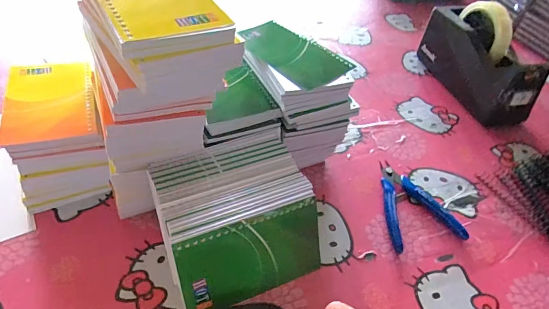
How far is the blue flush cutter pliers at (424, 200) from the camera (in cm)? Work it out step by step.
Edges: (380, 162), (400, 254)
True size parallel to the image plane ≈ 10.6 cm
Size in the image = √((400 − 380)² + (254 − 162)²) = 94 px
Focal length ≈ 380 px
Distance from the camera = focal length × true size / size in the image = 380 × 10.6 / 94 = 42.9 cm
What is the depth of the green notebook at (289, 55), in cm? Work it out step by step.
Edges: (245, 29), (334, 80)
True size parallel to the image plane ≈ 11.4 cm
Size in the image = √((334 − 245)² + (80 − 29)²) = 103 px
Distance from the camera = focal length × true size / size in the image = 380 × 11.4 / 103 = 42.1 cm
